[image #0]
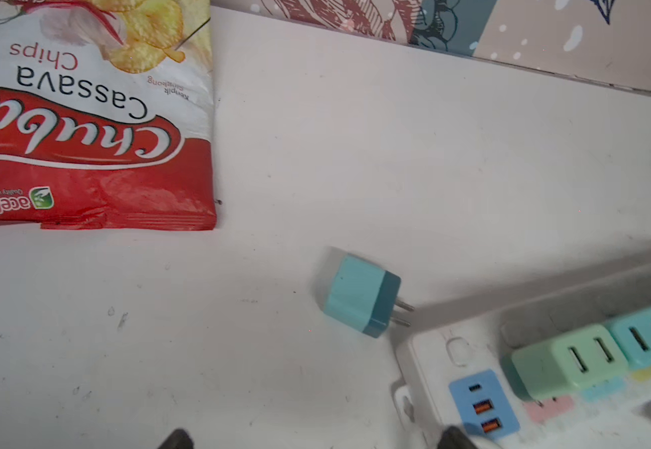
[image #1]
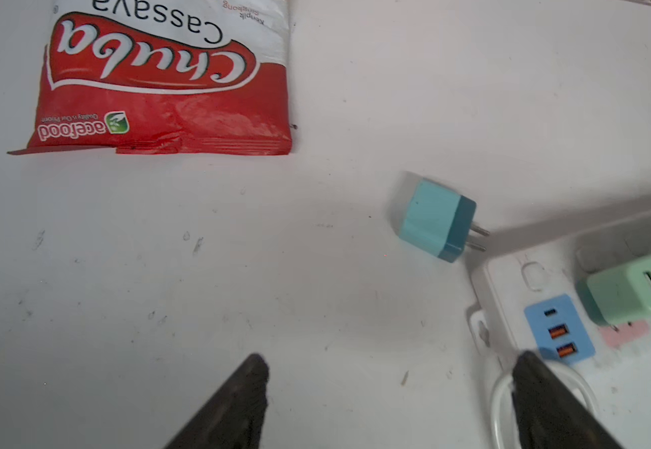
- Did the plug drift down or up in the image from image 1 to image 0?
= down
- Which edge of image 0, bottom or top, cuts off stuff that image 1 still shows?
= bottom
